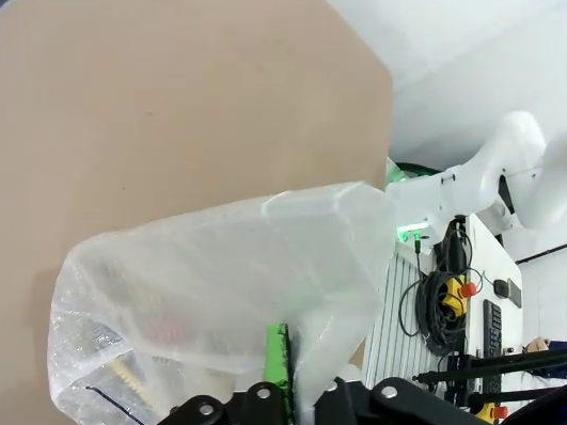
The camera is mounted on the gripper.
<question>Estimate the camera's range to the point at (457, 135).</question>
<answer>1717 mm.</answer>
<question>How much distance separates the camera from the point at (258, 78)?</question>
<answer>483 mm.</answer>
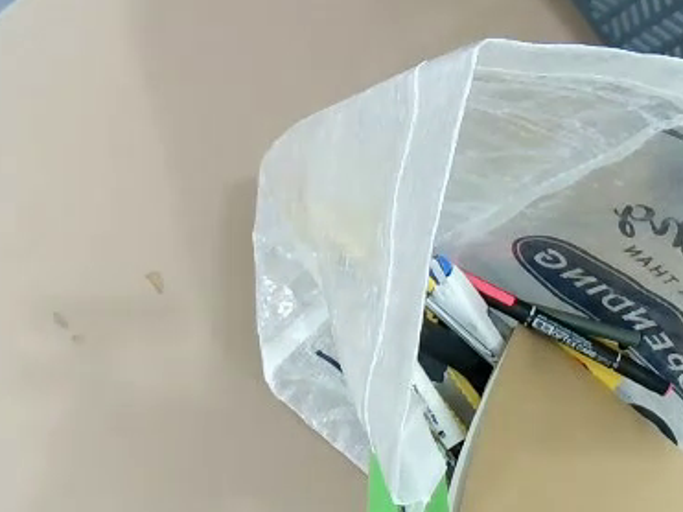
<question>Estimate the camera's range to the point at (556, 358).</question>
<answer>321 mm.</answer>
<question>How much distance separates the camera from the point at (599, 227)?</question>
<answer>265 mm.</answer>
